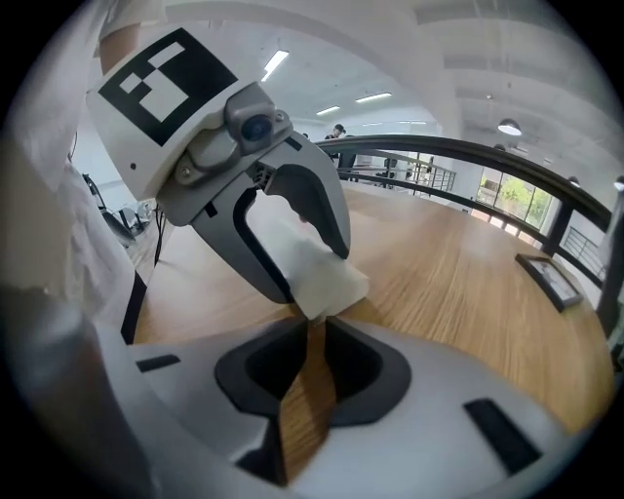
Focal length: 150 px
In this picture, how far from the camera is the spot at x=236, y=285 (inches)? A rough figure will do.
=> Roughly 6 inches.
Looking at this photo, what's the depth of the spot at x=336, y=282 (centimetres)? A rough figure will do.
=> It's roughly 12 centimetres from the lens.
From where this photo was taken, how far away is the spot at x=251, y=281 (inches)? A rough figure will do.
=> Depth: 4 inches.
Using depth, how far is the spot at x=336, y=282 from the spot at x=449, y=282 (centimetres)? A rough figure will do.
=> Best guess: 14 centimetres.
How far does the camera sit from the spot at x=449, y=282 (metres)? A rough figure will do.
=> 0.13 metres or so.
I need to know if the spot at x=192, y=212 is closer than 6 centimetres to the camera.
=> No.
